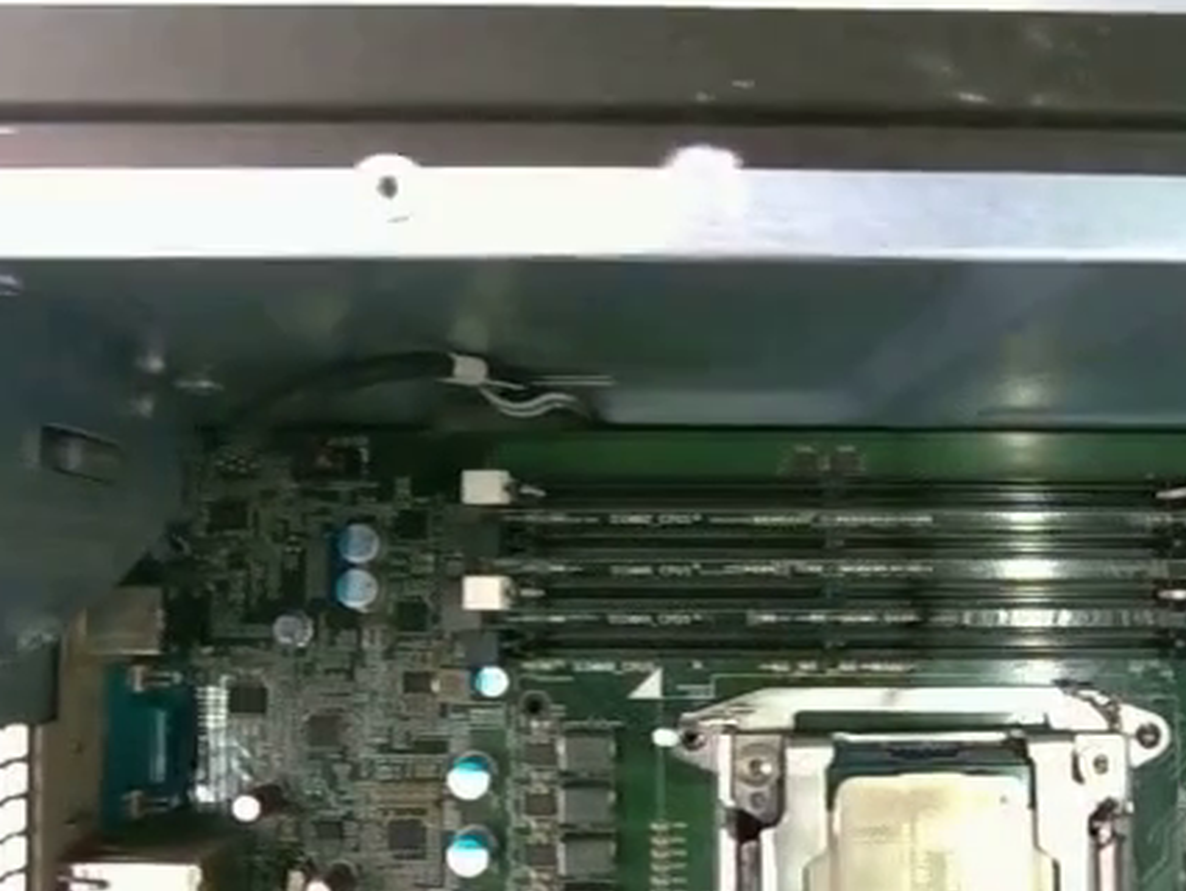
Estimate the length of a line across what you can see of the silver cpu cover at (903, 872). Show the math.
Actual size ≈ 8.1 cm
Opposite edges: (721, 876), (1128, 869)
Size in the image = √((1128 - 721)² + (876 - 869)²) = 407 px
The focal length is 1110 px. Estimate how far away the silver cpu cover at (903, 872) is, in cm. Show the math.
Depth = focal length · actual size / size in the image = 1110 · 8.1 / 407 = 22.1 cm
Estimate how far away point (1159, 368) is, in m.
0.18
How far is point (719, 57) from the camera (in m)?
0.08
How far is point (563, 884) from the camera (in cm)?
22.1
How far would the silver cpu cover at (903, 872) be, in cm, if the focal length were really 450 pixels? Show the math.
Depth = focal length · actual size / size in the image = 450 · 8.1 / 407 = 9.0 cm
